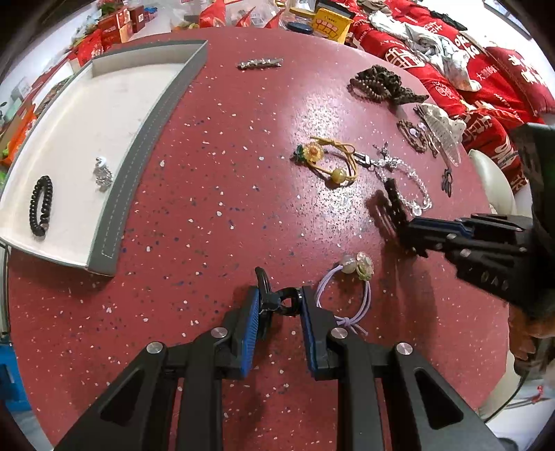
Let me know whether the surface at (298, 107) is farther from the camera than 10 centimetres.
Yep.
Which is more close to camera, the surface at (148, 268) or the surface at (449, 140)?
The surface at (148, 268).
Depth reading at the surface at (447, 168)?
About 24.9 centimetres.
